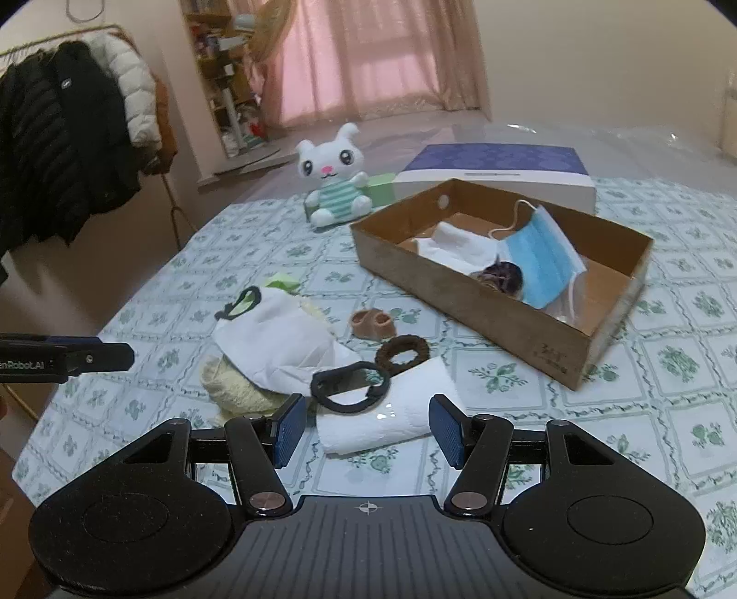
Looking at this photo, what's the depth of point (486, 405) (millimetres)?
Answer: ~275 mm
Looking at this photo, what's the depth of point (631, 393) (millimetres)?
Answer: ~235 mm
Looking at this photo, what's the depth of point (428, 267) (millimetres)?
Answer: ~353 mm
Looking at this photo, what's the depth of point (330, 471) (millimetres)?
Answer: ~258 mm
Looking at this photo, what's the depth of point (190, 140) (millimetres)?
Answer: ~1464 mm
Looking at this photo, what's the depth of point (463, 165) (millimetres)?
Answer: ~586 mm
